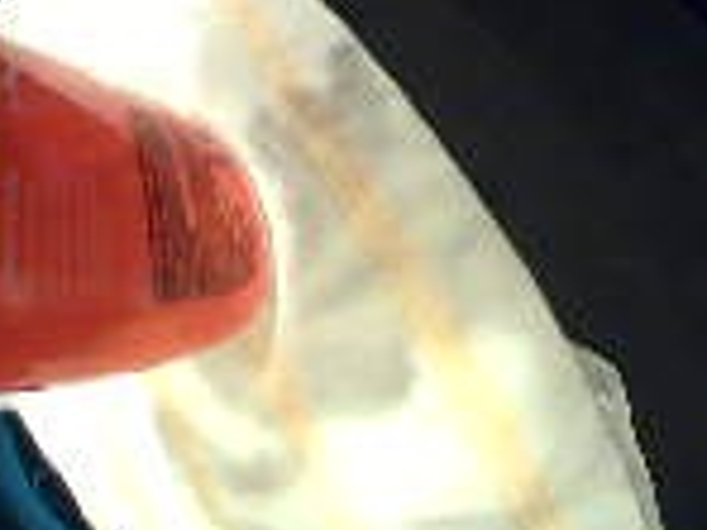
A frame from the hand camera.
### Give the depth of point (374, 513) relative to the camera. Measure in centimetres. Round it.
13 cm.

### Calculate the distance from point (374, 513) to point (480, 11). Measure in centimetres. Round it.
90 cm.

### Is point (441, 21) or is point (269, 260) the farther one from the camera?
Point (441, 21).

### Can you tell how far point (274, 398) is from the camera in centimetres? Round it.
14 cm.

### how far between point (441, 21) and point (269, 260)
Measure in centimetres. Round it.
82 cm.

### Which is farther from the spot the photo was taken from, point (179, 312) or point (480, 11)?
Point (480, 11).

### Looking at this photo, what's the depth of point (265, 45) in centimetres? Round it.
14 cm.

